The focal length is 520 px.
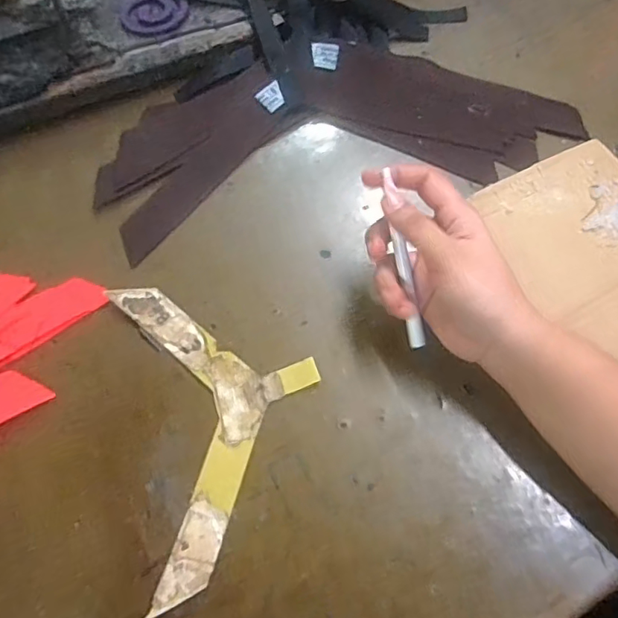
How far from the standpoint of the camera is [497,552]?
12.25 inches

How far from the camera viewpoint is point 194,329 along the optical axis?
37.2 cm

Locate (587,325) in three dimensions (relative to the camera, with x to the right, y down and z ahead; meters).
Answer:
(0.198, 0.011, 0.362)

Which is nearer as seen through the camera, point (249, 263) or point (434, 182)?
point (434, 182)

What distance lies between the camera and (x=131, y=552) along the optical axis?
1.064 feet

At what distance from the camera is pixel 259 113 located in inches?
17.06

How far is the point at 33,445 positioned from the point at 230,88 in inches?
12.14

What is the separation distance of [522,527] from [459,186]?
0.814 feet

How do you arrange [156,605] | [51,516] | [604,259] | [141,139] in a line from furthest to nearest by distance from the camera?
[141,139], [604,259], [51,516], [156,605]

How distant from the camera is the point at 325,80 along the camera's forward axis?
43.5 cm

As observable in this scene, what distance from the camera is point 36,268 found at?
1.316 feet

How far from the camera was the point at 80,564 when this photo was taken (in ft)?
1.06

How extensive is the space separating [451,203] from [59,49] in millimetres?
344

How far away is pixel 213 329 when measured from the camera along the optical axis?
0.37 metres

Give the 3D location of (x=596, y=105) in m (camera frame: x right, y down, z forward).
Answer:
(0.256, -0.182, 0.439)

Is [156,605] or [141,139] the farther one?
[141,139]

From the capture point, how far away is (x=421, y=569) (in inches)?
12.28

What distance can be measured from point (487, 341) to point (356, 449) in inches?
4.27

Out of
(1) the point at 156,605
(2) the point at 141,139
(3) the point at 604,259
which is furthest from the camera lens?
(2) the point at 141,139

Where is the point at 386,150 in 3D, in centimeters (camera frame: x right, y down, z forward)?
(6.5, -13.4, 42.4)

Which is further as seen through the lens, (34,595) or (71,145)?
(71,145)

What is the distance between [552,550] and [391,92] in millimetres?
358

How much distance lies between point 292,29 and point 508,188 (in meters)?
0.23
